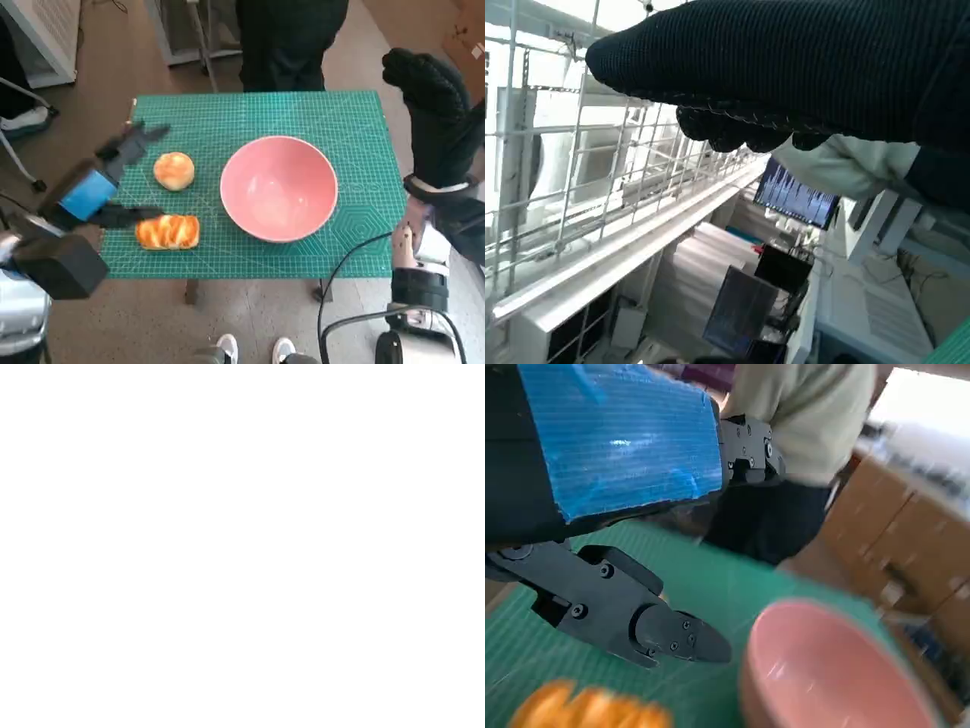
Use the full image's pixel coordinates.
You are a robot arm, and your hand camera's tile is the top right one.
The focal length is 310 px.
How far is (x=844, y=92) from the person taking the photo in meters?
0.057

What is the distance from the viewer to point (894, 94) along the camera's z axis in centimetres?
5.3

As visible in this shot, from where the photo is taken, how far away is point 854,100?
0.186 feet

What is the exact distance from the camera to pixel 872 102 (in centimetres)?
5.5
